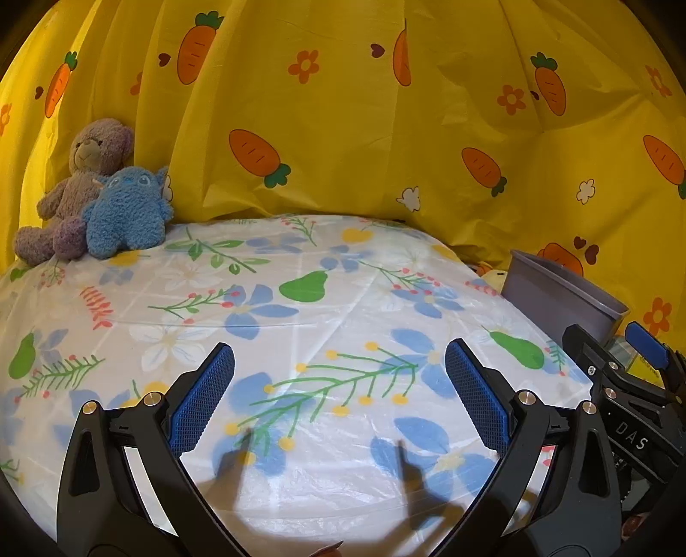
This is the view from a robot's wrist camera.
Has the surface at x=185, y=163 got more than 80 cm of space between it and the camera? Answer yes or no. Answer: No
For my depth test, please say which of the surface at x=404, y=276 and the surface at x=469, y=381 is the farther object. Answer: The surface at x=404, y=276
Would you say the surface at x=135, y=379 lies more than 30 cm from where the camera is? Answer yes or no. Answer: No
